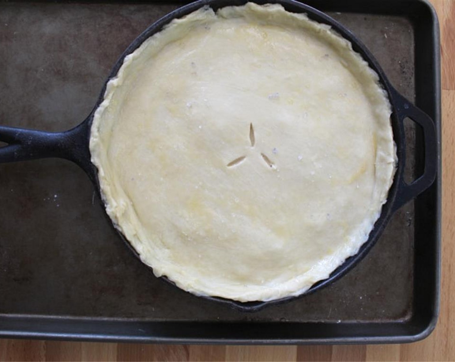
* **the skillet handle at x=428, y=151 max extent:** 3 in
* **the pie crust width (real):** 10 in
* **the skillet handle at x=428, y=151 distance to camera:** 27 in
